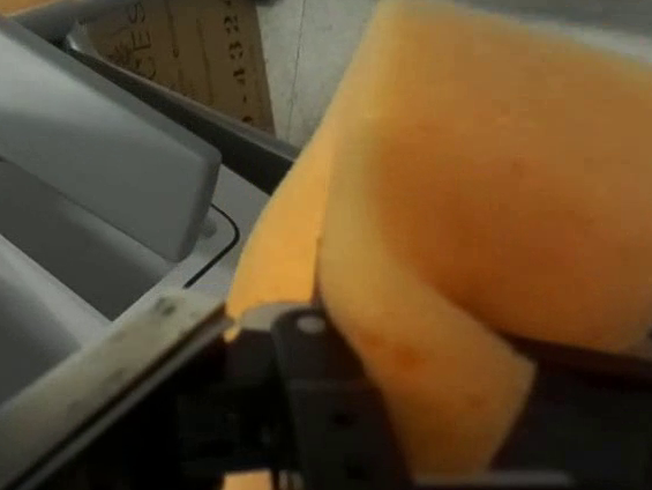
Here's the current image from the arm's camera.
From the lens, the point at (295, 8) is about 1010 mm away.
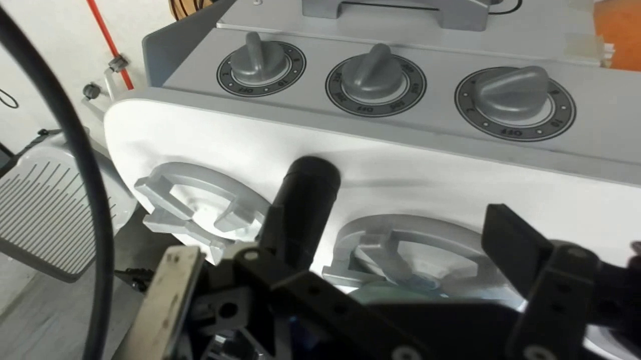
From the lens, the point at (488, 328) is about 86 mm away.
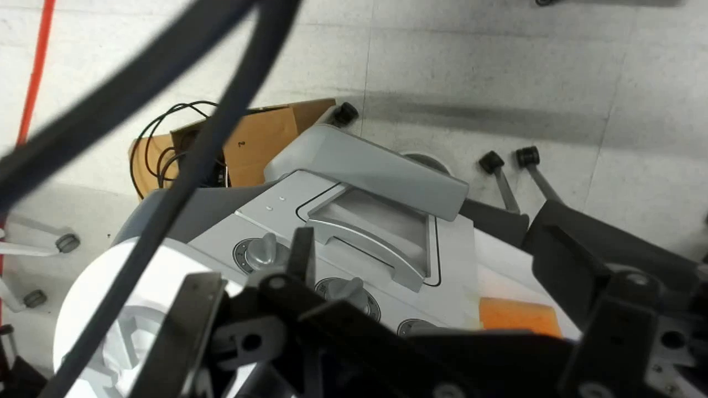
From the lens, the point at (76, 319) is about 342 mm away.
